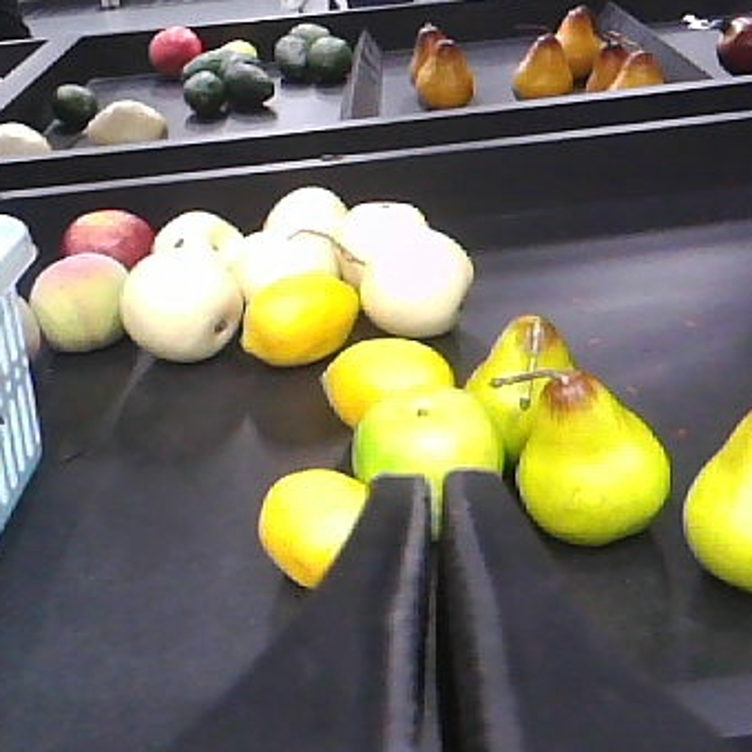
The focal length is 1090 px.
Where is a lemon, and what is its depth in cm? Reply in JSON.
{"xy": [301, 315], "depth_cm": 76.1}
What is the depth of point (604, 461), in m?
0.537
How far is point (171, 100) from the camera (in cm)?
159.0
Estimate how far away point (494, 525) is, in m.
0.103
